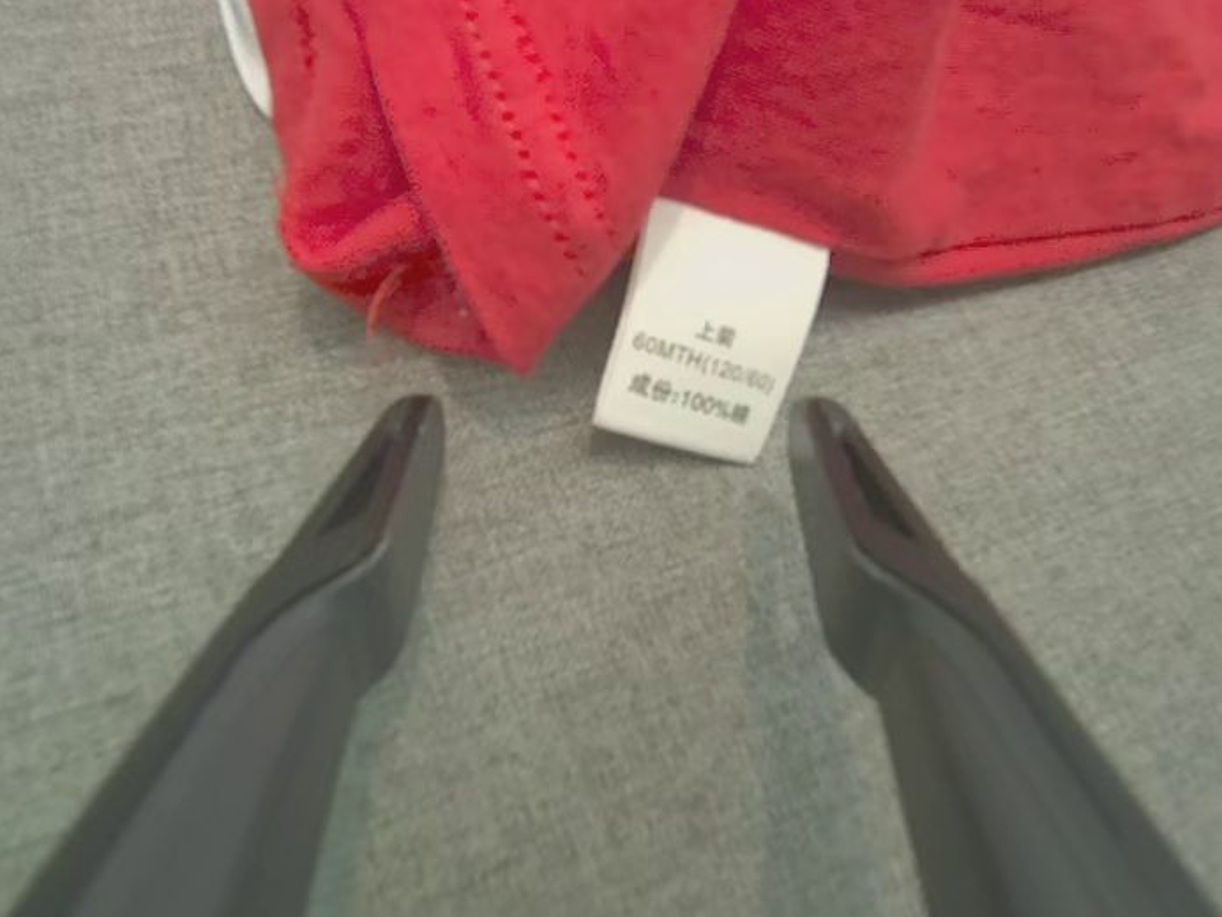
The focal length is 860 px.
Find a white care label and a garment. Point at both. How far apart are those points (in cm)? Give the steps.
White care label: pixel (721, 303), depth ≈ 11.1 cm
Garment: pixel (666, 6), depth ≈ 8.9 cm
Gap in the image plane ≈ 3.0 cm
Depth gap = 11.1 - 8.9 = 2.2 cm
Straight-line distance = √(gap in the image plane² + depth gap²) = √(3.0² + 2.2²) = 3.7 cm
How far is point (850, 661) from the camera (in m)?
0.086
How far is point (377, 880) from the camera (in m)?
0.088
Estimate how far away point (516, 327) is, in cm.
9.9
